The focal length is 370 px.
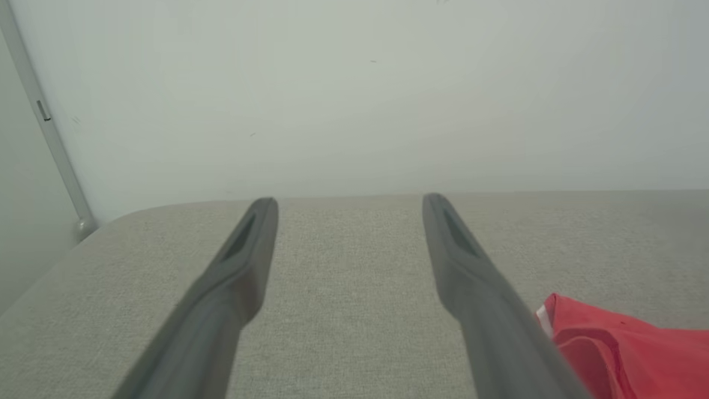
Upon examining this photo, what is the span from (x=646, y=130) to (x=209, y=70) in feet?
2.51

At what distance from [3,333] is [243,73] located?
44.1 centimetres

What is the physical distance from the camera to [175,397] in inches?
2.32

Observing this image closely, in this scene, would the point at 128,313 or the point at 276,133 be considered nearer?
the point at 128,313

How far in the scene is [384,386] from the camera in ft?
0.84

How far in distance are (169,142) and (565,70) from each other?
2.266 feet

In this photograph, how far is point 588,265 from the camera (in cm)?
34.9

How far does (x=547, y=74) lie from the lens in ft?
1.90

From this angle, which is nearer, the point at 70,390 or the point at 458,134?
the point at 70,390

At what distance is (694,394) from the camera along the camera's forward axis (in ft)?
0.68

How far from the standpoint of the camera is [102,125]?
0.65 metres

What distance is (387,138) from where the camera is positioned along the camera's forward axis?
641 mm

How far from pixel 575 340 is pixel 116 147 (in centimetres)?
74.2

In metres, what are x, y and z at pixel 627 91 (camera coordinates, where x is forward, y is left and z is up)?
(0.590, -0.465, 0.183)

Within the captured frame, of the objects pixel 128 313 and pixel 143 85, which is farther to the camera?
pixel 143 85

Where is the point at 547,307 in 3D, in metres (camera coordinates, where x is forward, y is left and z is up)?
(0.278, -0.148, -0.083)

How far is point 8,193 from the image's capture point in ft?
1.85
